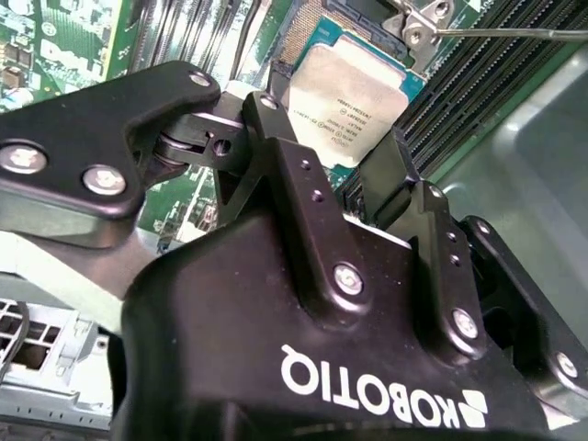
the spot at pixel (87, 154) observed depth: 7 centimetres
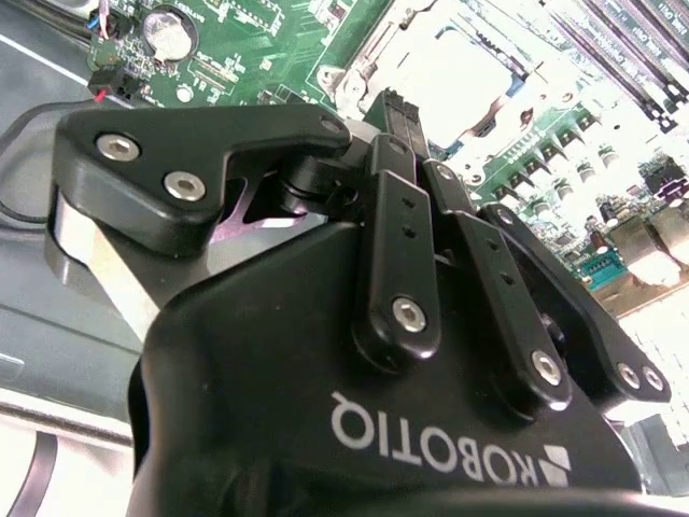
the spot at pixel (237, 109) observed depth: 11 centimetres
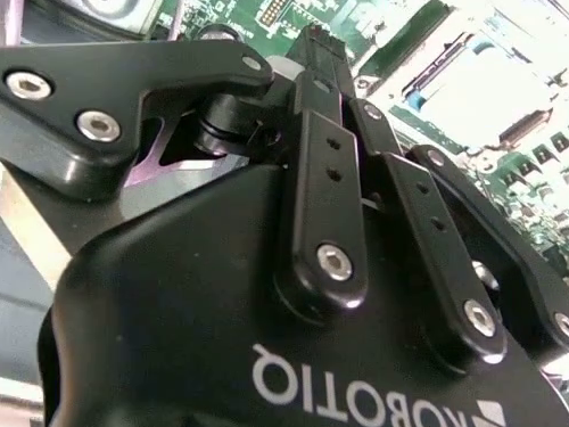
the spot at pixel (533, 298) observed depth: 10 centimetres
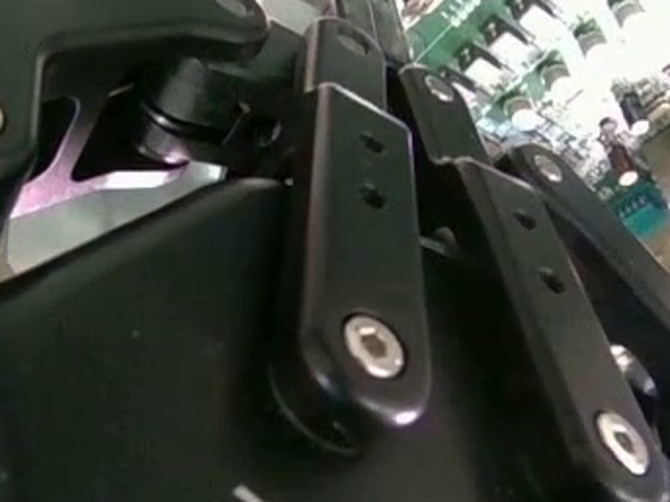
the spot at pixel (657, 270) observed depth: 13 centimetres
